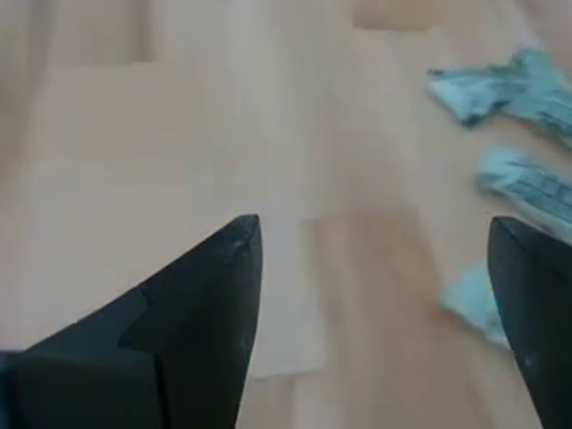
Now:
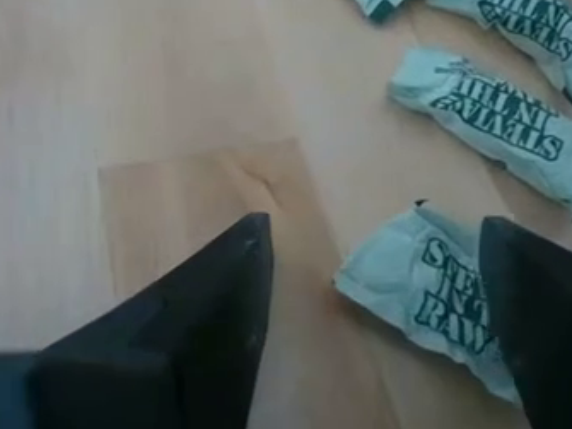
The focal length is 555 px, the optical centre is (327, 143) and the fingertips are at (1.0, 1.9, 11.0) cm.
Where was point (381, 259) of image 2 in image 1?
[471, 285]
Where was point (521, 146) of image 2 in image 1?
[565, 218]
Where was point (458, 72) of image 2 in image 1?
[523, 166]
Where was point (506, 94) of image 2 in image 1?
[554, 183]
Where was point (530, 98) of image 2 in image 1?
out of view
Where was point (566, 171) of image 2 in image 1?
out of view
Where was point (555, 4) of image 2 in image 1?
out of view
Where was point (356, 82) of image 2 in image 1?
[454, 171]
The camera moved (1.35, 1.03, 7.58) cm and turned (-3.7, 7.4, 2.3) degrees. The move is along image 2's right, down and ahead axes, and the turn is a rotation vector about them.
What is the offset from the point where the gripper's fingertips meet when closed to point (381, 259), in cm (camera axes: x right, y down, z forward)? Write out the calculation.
In image 1: (471, 285)
Lens distortion: small
Corrected for the turn = (471, 285) rotated by (3.7, -7.4, -2.3) degrees = (400, 240)
Shift in x = 400 − 381 = 19 px
Pixels from centre = 400 − 327 = 73 px
Depth = (focal length × move right − pixels from centre × move ahead) ÷ shift = (555 × 1.35 − 73 × 7.58) ÷ 19 = (749.25 − 553.34) ÷ 19 = 195.91 ÷ 19 = 10.3 cm
Right of the camera = (x − centre x) × depth ÷ focal length = (381 − 327) × 10.3 ÷ 555 = 1.0 cm
Down from the camera = (y − centre y) × depth ÷ focal length = (259 − 143) × 10.3 ÷ 555 = 2.2 cm
Offset = (right, down, depth) − fingertips = (1.0, 2.2, 10.3) − (1.0, 1.9, 11.0) = (0.0, 0.3, -0.7) cm
Is that point where the fingertips would close? yes
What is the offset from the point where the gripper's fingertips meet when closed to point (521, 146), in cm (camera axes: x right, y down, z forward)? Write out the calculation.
In image 1: (565, 218)
Lens distortion: small
Corrected for the turn = (565, 218) rotated by (3.7, -7.4, -2.3) degrees = (485, 171)
Shift in x = 485 − 521 = -36 px
Pixels from centre = 485 − 327 = 158 px
Depth = (focal length × move right − pixels from centre × move ahead) ÷ shift = (555 × 1.35 − 158 × 7.58) ÷ (-36) = (749.25 − 1197.64) ÷ (-36) = -448.39 ÷ (-36) = 12.5 cm
Right of the camera = (x − centre x) × depth ÷ focal length = (521 − 327) × 12.5 ÷ 555 = 4.4 cm
Down from the camera = (y − centre y) × depth ÷ focal length = (146 − 143) × 12.5 ÷ 555 = 0.1 cm
Offset = (right, down, depth) − fingertips = (4.4, 0.1, 12.5) − (1.0, 1.9, 11.0) = (3.4, -1.8, 1.5) cm
Is that point where the fingertips would close? no
